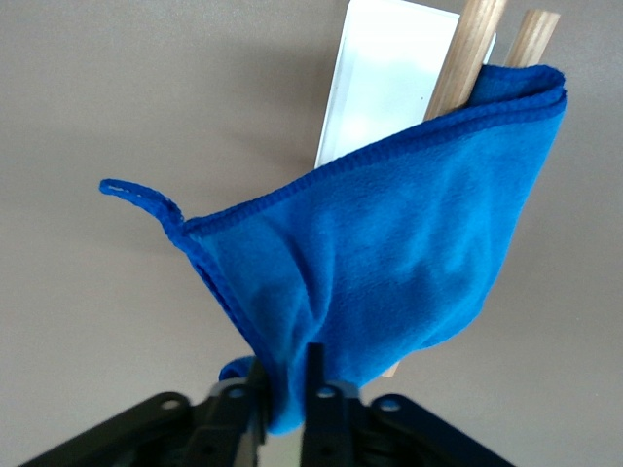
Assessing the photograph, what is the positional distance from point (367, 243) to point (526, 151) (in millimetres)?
77

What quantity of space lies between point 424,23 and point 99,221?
0.978 ft

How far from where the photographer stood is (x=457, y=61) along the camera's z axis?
0.152m

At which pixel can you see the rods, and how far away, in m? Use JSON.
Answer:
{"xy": [477, 50], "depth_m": 0.149}

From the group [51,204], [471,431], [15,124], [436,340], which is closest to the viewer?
[436,340]

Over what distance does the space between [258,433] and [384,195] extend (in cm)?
9.4

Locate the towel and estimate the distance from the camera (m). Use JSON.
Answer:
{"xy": [389, 253], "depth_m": 0.149}

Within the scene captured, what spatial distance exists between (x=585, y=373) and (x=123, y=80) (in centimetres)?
56.8

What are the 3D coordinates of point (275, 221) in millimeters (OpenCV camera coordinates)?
(-14, -6, 133)

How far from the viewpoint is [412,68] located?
0.891 ft

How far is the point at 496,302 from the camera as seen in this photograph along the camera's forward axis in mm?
389

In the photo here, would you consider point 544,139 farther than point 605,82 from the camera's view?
No

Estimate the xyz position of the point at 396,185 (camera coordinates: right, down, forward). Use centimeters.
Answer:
(3.1, -2.0, 14.1)

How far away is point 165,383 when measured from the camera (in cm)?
41.1

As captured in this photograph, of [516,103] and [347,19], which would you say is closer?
[516,103]

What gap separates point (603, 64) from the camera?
288 millimetres

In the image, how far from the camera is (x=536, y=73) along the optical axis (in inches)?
5.81

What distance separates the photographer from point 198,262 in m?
0.124

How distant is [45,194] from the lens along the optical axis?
0.305 m
